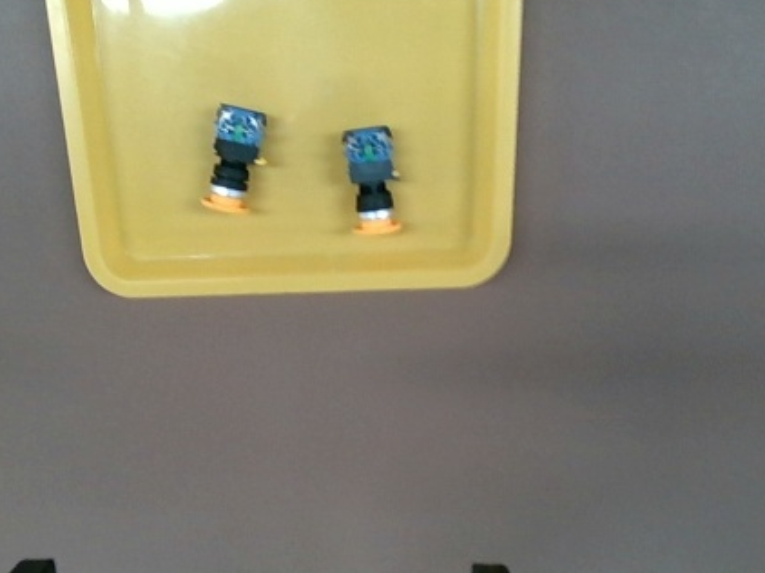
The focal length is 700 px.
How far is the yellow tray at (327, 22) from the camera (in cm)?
51.6
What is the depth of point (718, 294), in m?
0.575
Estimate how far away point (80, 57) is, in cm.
51.7
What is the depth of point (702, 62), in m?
0.519
